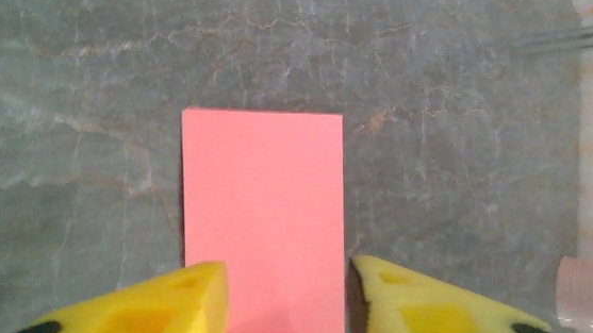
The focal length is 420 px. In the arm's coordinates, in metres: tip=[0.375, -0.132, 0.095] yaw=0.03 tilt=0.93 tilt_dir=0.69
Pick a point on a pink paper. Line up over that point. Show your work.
Pink paper: pixel (262, 171)
Going straight down, the gripper lands at: (123, 231)
Offset right in the image: about 0.067 m
Offset up in the image: about 0.019 m
Image right, in the arm's axes = (cos(yaw), sin(yaw)) = (cos(0.03), sin(0.03)) = (1.000, 0.030)
Image up, in the arm's axes = (-sin(yaw), cos(yaw)) = (-0.030, 1.000)
Move = offset right * image right + offset up * image up = 0.067 * (1.000, 0.030) + 0.019 * (-0.030, 1.000) = (0.066, 0.021) m
New position = tip + move = (0.375, -0.132) + (0.066, 0.021) = (0.441, -0.111) m
Distance to move = sqrt(0.066^2 + 0.021^2) = 0.069 m
Lined up before the move (within 0.02 m)? 0.069 >= 0.02, so no
